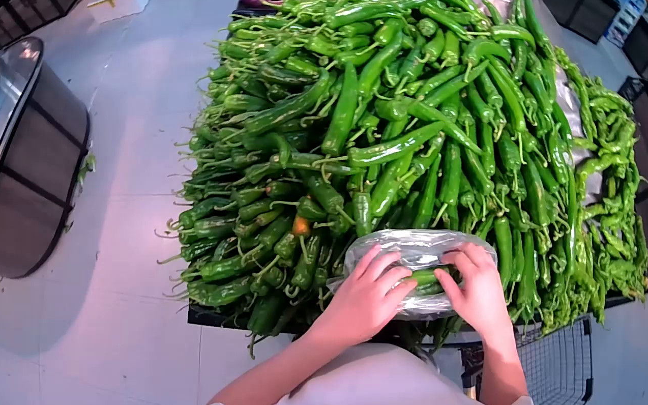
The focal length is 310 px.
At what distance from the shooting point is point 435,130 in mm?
474

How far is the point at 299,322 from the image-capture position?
571 millimetres

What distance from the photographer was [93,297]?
1.334 m

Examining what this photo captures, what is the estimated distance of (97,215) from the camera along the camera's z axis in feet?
5.069

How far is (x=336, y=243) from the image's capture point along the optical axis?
1.752 feet

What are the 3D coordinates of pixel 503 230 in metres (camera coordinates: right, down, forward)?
(0.354, 0.047, 0.539)

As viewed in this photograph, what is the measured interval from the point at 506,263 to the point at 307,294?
0.393 meters

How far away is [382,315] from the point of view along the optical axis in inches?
15.01

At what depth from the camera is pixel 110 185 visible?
167.2 cm

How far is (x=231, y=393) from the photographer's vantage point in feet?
1.203

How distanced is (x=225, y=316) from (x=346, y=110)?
18.07 inches

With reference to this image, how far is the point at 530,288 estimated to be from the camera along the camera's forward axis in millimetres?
528

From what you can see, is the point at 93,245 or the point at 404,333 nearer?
the point at 404,333

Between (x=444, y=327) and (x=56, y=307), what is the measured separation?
78.45 inches

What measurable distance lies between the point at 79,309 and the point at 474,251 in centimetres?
188.9

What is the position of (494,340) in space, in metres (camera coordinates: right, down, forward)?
(0.248, 0.183, 0.361)

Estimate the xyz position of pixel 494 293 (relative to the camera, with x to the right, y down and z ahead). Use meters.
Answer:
(0.240, 0.118, 0.373)

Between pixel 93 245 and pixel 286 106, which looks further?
pixel 93 245

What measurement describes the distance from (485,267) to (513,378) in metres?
0.182

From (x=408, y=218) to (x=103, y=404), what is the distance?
1853mm
